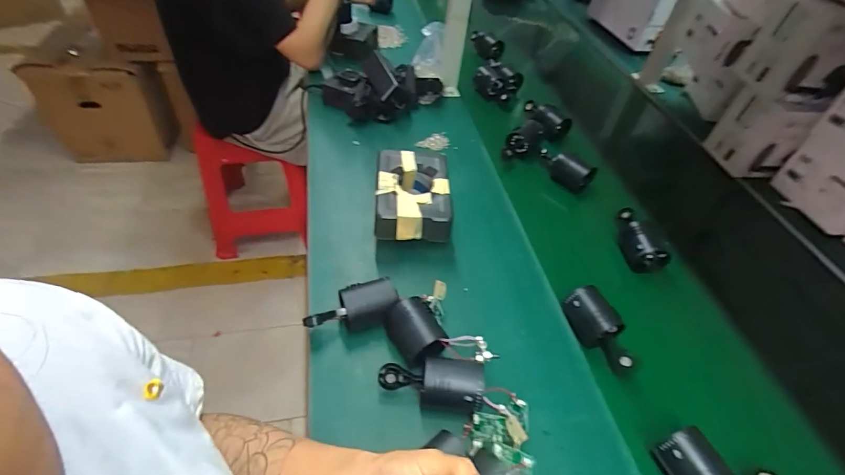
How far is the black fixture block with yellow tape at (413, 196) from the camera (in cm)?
63.5
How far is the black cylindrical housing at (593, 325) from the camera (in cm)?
53.0
